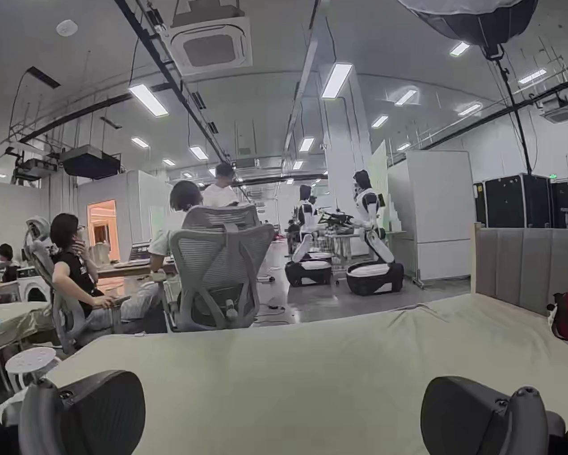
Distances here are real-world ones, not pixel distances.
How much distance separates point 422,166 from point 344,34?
3.76 m

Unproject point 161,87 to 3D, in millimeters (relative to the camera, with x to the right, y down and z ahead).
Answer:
(-2125, -2522, 3751)

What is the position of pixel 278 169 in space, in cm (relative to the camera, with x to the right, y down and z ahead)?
(-19.1, -193.8, 835.3)

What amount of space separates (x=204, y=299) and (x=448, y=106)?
8890 millimetres

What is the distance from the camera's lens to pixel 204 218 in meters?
1.08

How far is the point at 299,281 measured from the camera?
376.5 centimetres

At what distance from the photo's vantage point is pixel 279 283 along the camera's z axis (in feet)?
13.36

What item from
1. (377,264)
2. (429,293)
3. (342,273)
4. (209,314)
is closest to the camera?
(209,314)

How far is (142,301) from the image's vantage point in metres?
1.33

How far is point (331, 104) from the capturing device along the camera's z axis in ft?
19.85

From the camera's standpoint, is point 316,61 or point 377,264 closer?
point 377,264

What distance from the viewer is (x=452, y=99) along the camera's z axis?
251.68 inches

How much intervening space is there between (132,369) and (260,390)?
19.17 inches

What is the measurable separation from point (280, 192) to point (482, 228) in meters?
6.73

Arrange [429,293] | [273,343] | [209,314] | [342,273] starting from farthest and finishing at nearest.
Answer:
[342,273]
[429,293]
[209,314]
[273,343]

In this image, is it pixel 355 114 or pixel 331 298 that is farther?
pixel 355 114

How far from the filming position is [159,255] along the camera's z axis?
1.35 meters

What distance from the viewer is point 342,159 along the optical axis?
19.821ft

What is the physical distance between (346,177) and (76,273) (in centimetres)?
577.5

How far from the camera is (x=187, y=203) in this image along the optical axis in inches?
57.33

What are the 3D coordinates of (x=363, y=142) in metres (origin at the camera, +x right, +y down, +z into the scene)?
(1.963, -2.135, 5.975)

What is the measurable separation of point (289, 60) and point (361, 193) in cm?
439.4
